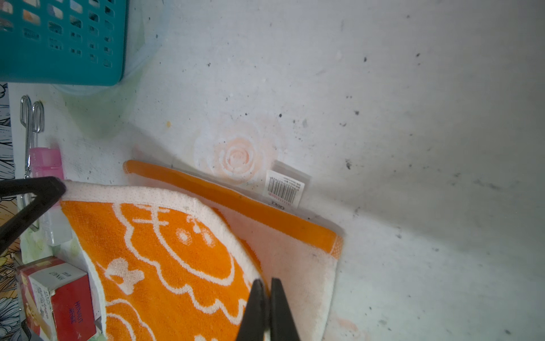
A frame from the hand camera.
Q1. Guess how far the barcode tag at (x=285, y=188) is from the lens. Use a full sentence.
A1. The depth of the barcode tag at (x=285, y=188) is 14.6 centimetres.

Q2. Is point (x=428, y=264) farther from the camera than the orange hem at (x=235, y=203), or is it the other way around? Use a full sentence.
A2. When point (x=428, y=264) and the orange hem at (x=235, y=203) are compared by camera distance, the farther is the orange hem at (x=235, y=203).

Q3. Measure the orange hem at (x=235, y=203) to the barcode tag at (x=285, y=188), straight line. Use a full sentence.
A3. The estimated distance from the barcode tag at (x=285, y=188) to the orange hem at (x=235, y=203) is 4.5 centimetres.

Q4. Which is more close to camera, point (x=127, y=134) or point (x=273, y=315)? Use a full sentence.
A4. Of point (x=127, y=134) and point (x=273, y=315), the shallower in depth is point (x=273, y=315).

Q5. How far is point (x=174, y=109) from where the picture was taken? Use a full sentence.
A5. Point (x=174, y=109) lies at roughly 18.6 centimetres from the camera.

